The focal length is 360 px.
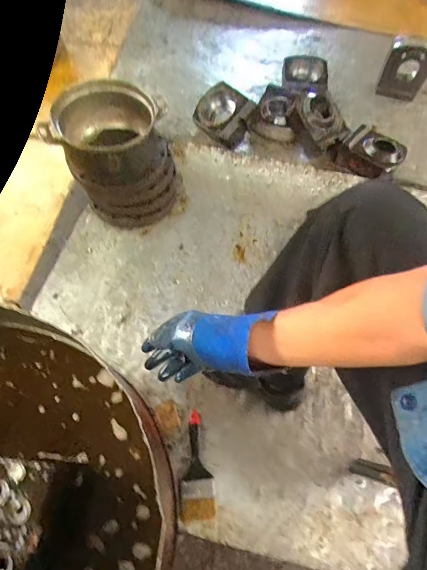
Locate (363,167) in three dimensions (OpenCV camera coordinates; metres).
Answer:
(0.535, -0.418, 1.269)

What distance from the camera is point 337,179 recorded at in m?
1.143

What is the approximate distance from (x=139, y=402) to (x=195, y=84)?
151.3 centimetres

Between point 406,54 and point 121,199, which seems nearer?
point 121,199

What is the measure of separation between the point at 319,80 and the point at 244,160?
71.5 cm

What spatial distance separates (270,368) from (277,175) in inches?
34.26

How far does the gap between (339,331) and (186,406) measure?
528mm

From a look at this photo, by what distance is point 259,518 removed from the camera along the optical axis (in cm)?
70.0

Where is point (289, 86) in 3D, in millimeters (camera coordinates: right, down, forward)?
(322, -840, 1536)

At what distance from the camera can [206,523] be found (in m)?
0.693

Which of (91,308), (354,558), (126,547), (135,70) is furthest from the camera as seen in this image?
(135,70)

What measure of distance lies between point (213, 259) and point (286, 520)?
666 millimetres

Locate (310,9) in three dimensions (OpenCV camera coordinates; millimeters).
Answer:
(532, -1502, 1992)

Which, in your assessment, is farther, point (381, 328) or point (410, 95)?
point (410, 95)

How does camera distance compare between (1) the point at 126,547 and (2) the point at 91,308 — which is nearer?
(1) the point at 126,547

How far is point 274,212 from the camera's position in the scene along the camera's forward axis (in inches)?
43.91

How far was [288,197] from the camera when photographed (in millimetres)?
1125

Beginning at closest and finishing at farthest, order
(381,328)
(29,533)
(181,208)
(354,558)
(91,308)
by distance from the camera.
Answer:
(381,328), (29,533), (354,558), (91,308), (181,208)

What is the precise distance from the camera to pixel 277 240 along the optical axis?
3.548 feet

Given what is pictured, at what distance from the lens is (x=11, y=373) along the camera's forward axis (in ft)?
1.776

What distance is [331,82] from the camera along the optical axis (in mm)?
1601

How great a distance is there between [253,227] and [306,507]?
0.748 meters

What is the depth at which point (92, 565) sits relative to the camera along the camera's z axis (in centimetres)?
42.7
